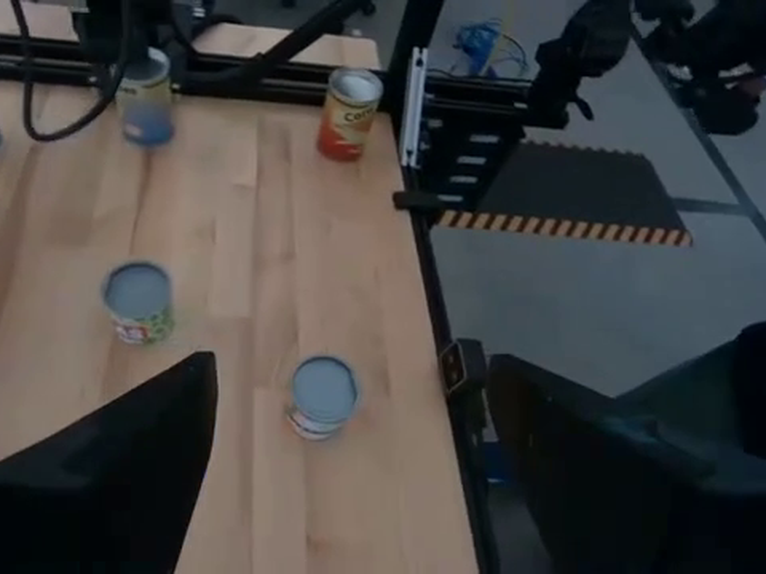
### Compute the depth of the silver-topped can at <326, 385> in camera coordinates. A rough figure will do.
46 cm or so.

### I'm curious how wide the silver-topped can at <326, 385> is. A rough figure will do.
That'd be about 6 cm.

